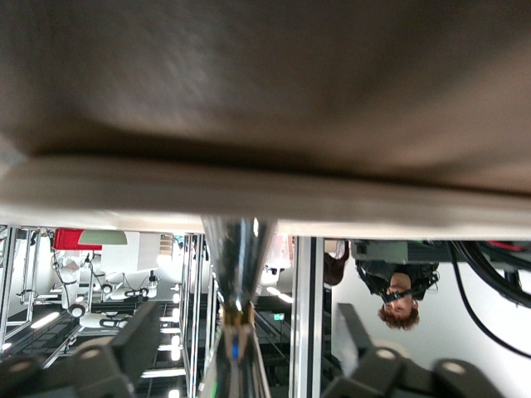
How far is the metal jigger from where the fingertips are? Reply in plain English. Answer: The metal jigger sits 3.2 inches from the gripper's fingertips.
